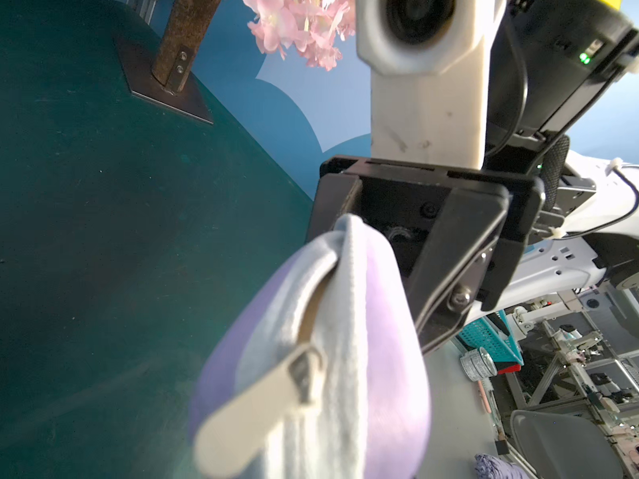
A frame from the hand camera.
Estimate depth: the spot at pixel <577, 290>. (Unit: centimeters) 37.2 centimeters.
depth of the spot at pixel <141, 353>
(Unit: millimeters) 234 millimeters.
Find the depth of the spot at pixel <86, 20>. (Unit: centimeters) 41.4 centimeters.
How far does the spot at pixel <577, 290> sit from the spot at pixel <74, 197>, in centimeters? 61.7 centimeters.
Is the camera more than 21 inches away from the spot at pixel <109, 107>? No.
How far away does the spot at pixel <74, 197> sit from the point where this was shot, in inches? 10.4 inches.
